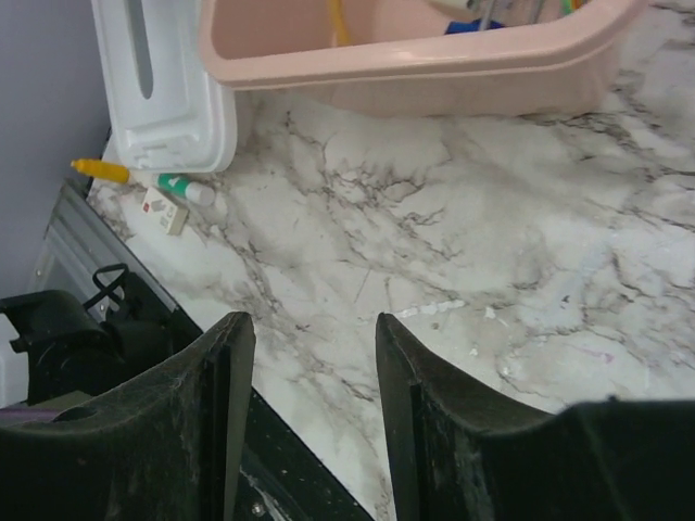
Query: Of the two, point (x=342, y=355) and point (x=491, y=442), which one is farther back?
Result: point (x=342, y=355)
Query: Compared to point (x=568, y=243), how much farther from the lens is point (x=248, y=174)? Use inches. Digits only.
Result: 6
Query: Which is the far one, point (x=228, y=320) or point (x=376, y=284)?
Result: point (x=376, y=284)
Query: So how far away from us is point (x=636, y=304) in this picture? Use inches. Digits only.
Result: 10
Query: Could you work out the distance between point (x=248, y=174) and point (x=376, y=284)? Use inches. Digits only.
Result: 7
Query: how far is point (x=491, y=442) from point (x=228, y=320) in real life
Use inches. Digits only.
Result: 4
